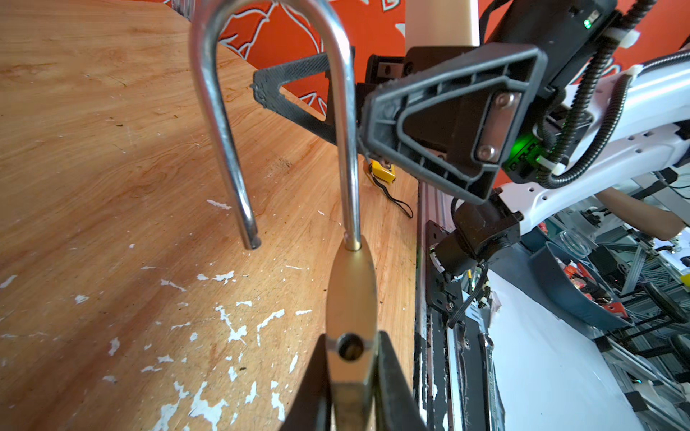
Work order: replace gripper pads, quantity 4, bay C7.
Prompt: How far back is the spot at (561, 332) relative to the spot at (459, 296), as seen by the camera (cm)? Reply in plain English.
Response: In this image, the spot at (561, 332) is behind the spot at (459, 296) by roughly 10.5 cm.

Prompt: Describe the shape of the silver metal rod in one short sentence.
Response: It is bent into a hook, like an upside-down U.

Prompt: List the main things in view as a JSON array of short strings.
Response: ["silver metal hook", "gold-coloured handle", "black gripper", "white and black robot arm", "worn wooden tabletop", "small yellow object with a black strap", "grey bin"]

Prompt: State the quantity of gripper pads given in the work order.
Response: 4 gripper pads

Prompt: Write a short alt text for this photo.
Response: Gripper holding a metal hook over a worn wooden table

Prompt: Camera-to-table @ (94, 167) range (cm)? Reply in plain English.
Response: In this image, the depth of the table @ (94, 167) is roughly 25.0 cm.

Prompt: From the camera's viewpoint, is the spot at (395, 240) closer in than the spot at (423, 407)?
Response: no

